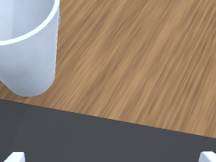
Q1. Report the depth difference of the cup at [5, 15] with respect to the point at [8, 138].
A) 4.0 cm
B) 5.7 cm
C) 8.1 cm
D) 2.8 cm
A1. B)

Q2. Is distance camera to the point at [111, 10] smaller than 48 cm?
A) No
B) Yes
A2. B)

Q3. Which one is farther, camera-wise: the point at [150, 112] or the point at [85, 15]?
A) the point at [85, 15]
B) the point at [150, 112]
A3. A)

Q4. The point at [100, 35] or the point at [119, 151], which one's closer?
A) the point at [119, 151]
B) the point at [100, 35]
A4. A)

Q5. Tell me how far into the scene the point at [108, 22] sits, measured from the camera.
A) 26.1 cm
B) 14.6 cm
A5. A)

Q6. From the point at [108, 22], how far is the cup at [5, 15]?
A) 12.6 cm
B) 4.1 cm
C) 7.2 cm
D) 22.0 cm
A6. A)

